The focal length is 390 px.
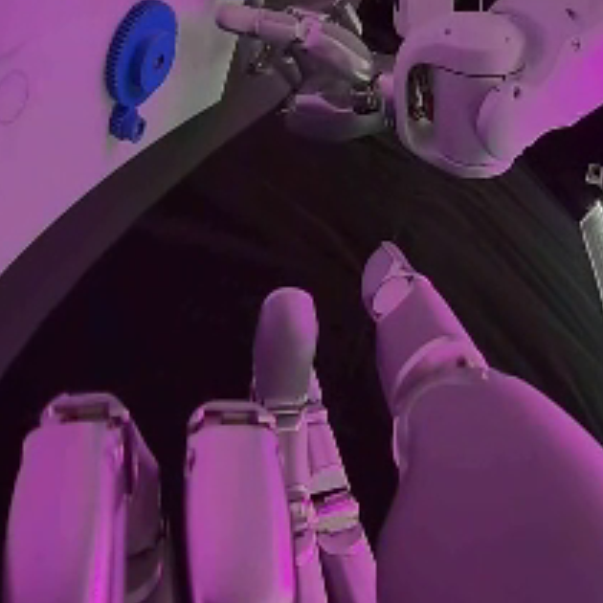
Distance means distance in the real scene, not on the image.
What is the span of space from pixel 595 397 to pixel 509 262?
1.869 feet

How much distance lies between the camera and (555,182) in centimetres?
255.8

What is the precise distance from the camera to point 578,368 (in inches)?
49.66

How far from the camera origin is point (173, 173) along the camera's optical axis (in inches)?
16.56

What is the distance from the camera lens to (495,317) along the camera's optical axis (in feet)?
3.836

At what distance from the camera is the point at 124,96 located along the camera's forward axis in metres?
0.253

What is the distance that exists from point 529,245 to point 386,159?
835 millimetres

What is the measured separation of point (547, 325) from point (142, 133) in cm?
149.0

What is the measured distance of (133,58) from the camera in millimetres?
239

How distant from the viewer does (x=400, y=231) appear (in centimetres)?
118.7

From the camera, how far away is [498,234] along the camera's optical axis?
5.102 feet

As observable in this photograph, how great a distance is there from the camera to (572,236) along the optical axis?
221.3 cm

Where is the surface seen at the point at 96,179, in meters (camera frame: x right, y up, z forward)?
(-0.157, 0.079, 0.285)

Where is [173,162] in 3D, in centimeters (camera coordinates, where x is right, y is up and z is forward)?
(-13.5, 11.9, 40.7)

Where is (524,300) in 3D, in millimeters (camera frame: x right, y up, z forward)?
(841, 37, 1335)
